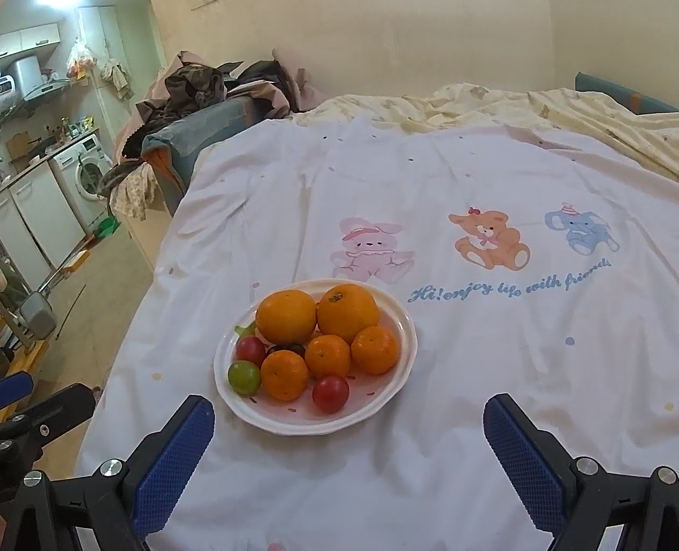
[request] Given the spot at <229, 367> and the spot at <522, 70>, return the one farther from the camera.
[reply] The spot at <522, 70>.
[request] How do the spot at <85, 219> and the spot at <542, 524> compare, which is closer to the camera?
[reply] The spot at <542, 524>.
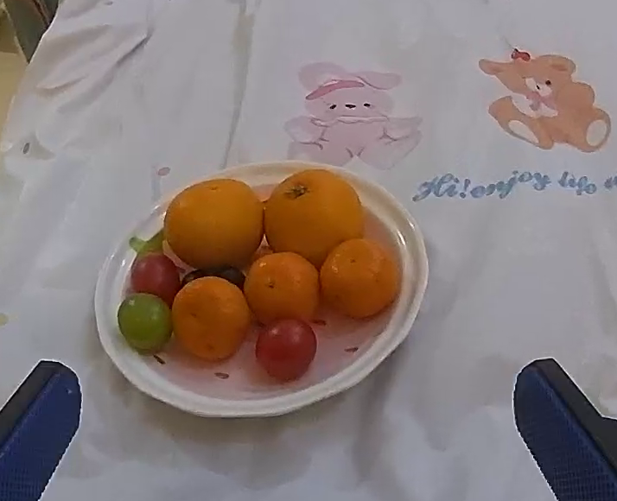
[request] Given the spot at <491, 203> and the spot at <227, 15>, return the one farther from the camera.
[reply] The spot at <227, 15>.
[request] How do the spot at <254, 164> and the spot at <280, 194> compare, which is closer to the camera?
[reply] The spot at <280, 194>.
